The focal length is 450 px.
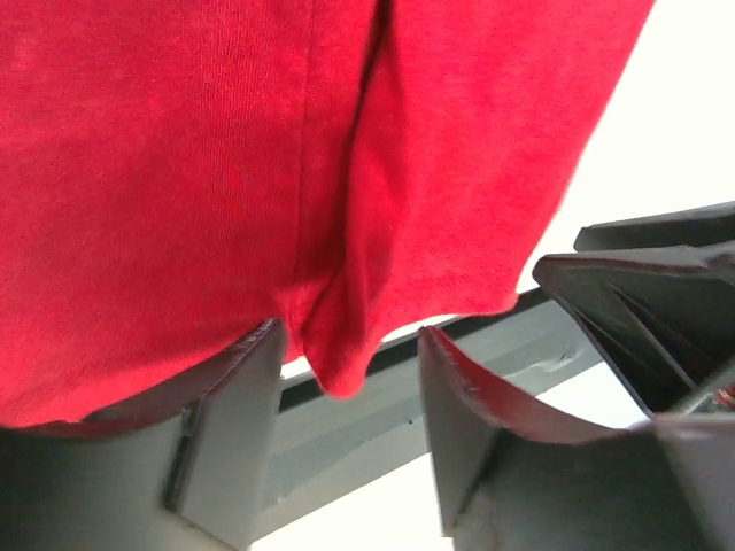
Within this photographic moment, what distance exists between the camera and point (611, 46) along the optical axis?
0.147 meters

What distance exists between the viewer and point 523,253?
185 mm

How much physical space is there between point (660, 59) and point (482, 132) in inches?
3.89

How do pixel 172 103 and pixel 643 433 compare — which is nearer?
pixel 643 433

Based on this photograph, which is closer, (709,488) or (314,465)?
(709,488)

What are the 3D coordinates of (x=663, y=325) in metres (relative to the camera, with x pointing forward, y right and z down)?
(0.166, 0.111, 0.017)

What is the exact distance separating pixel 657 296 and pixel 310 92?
14.2 cm

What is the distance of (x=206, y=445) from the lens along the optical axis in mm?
77

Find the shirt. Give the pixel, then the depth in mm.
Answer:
(173, 172), 112 mm

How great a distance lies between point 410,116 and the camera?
123 millimetres

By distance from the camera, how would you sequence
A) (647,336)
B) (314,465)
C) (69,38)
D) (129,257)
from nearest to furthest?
1. (69,38)
2. (129,257)
3. (647,336)
4. (314,465)

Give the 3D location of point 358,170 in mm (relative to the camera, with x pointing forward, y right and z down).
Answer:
(134, -2, -33)

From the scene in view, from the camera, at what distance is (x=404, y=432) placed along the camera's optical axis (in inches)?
11.67

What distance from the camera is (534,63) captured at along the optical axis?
0.136 m

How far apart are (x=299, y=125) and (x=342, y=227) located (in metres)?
0.040

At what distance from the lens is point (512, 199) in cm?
16.7

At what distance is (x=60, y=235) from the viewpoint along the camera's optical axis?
4.30 inches

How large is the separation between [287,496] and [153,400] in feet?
0.722
